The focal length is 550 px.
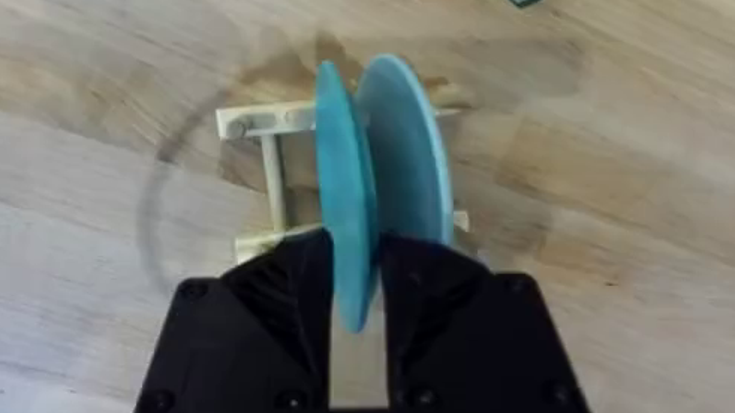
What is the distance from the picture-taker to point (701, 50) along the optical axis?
0.322 meters

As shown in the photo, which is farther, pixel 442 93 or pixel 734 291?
pixel 734 291

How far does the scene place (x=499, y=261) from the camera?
326 mm

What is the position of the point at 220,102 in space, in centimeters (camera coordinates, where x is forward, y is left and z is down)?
(28.5, 7.7, -5.4)

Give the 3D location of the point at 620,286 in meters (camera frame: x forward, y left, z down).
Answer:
(0.342, -0.155, 0.049)

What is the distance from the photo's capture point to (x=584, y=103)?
1.039 ft

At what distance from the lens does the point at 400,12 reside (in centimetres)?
29.1

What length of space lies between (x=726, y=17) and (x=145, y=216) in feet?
1.135

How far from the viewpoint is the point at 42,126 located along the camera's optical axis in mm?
273

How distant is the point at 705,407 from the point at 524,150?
21.9cm

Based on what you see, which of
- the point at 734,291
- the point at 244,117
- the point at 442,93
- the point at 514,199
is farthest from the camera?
the point at 734,291

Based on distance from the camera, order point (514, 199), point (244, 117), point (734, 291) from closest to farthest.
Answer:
point (244, 117), point (514, 199), point (734, 291)

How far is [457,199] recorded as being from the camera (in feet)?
1.033

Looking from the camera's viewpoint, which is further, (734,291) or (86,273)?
(734,291)

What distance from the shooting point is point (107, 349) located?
0.298m

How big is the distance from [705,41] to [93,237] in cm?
36.0

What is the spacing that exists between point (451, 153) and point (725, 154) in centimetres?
17.1

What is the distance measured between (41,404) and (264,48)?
231mm

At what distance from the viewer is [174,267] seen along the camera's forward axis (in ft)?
0.972

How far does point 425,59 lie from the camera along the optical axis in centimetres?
29.8

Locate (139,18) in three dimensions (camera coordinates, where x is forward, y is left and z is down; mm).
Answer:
(271, 114, -94)

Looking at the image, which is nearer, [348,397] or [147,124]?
[147,124]

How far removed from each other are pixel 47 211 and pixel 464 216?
0.736 feet
